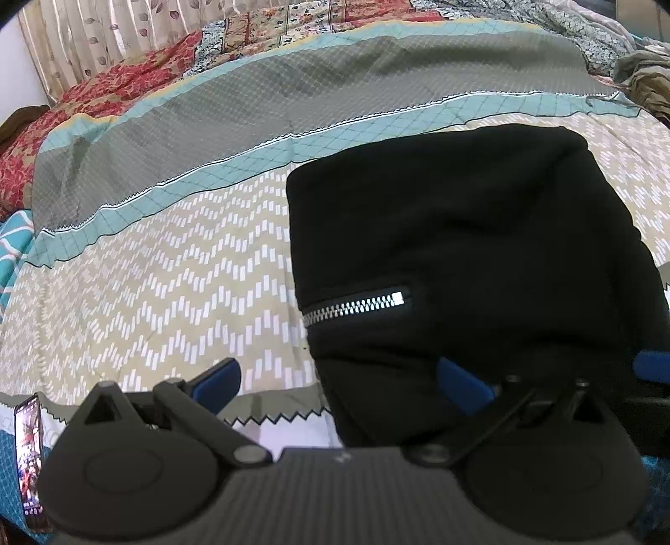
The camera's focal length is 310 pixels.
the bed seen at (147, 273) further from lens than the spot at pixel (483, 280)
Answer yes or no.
Yes
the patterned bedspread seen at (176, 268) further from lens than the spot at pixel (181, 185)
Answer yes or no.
No
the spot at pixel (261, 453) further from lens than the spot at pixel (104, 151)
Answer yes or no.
No
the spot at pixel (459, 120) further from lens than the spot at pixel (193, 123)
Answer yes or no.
No
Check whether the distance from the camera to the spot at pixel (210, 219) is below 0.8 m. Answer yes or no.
Yes
